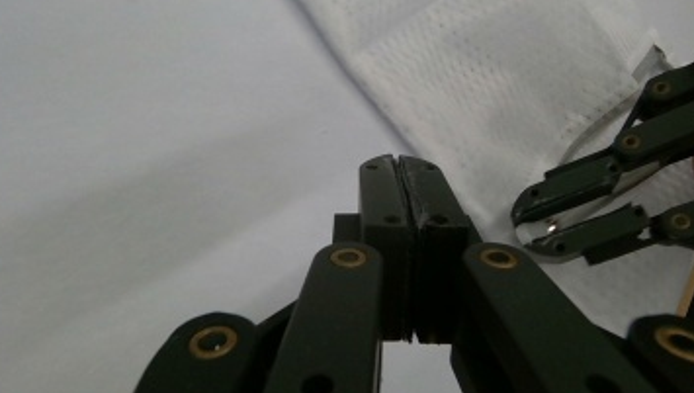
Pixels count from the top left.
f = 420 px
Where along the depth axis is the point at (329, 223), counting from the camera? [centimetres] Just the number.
15.8
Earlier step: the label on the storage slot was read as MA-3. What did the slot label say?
MA-3
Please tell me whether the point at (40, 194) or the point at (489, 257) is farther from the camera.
point at (40, 194)
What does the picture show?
Dark robot grippers near a white, textured, sheet-like item on a pale surface.
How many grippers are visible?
Two
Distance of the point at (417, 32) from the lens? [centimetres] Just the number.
20.3
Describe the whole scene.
A dark gripper with closed jaws points over a plain, pale surface. A white, textured, sheet-like item lies at the upper right. Another dark gripper reaches in over it from the right side.
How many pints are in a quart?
Two pints
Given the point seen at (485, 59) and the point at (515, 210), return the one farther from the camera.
point seen at (485, 59)
